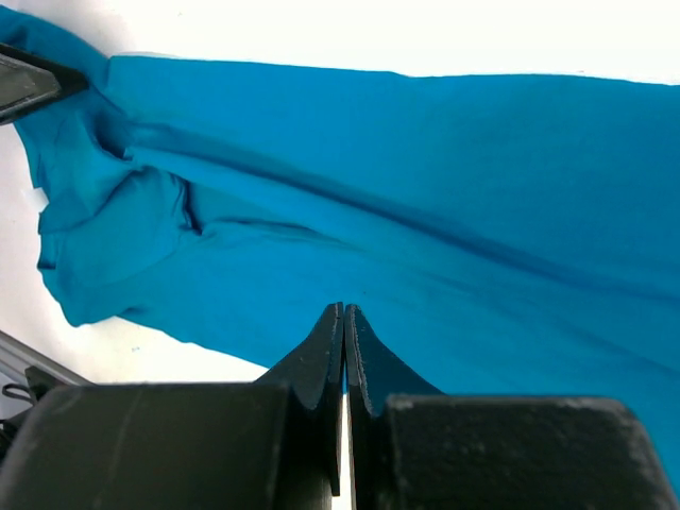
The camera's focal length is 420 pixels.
> How far apart are the point at 582,373 and the point at 238,32 in real space, point to point?
I get 27.4 cm.
> Between the point at 10,190 and the point at 582,373, which is at greater depth?
I'd go with the point at 10,190.
> Tell me the depth offset from the point at 526,30 to the point at 515,292.
My estimate is 3.5 cm.
> What's the distance to the point at 429,244 from the camera position?
23.2 cm.
> Estimate depth: the point at 661,351.
Looks like 19.0 cm.
> Distance of the point at 238,32 from the lens?
It's 25.4 cm away.
